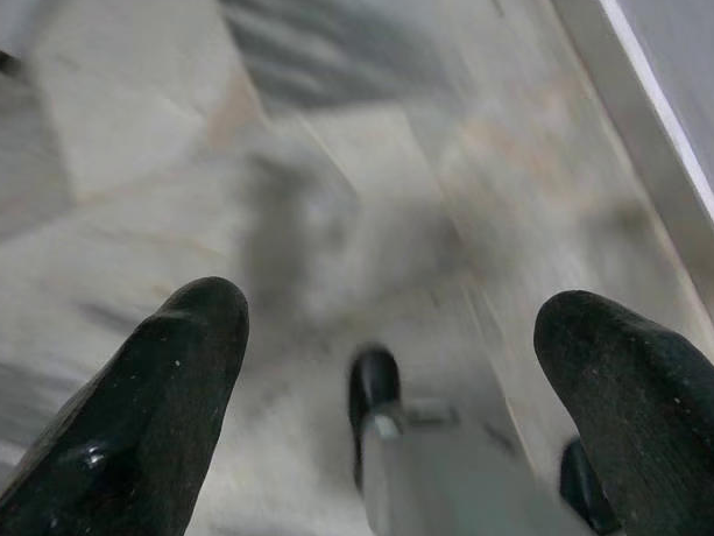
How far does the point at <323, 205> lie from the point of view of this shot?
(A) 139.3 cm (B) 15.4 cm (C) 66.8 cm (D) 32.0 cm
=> (C)
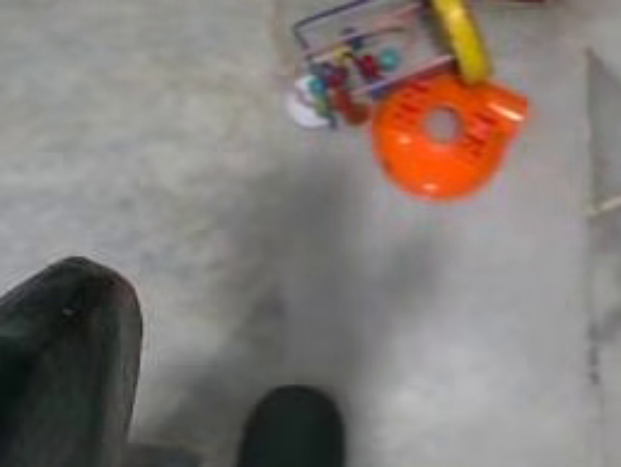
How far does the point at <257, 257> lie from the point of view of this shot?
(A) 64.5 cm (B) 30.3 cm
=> (A)
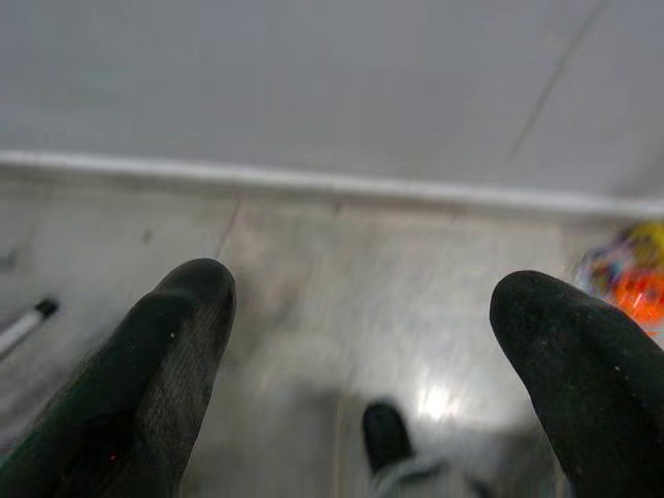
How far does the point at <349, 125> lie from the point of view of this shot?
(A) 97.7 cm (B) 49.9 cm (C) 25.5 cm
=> (B)
